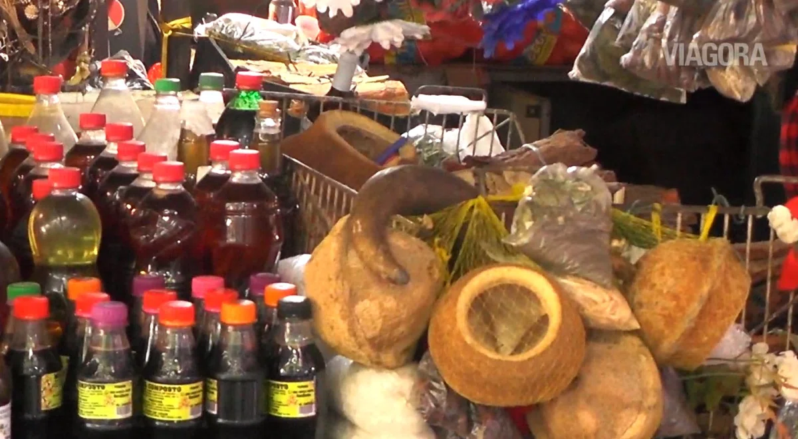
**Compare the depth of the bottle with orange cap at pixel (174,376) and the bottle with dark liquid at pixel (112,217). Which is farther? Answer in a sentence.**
It's the bottle with dark liquid.

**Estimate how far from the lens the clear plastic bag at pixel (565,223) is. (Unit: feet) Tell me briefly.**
Estimated at 4.6 feet.

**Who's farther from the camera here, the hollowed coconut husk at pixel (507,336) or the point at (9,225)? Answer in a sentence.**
The point at (9,225) is further away.

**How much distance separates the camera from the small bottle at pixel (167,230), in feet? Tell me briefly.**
Roughly 5.0 feet from the viewpoint.

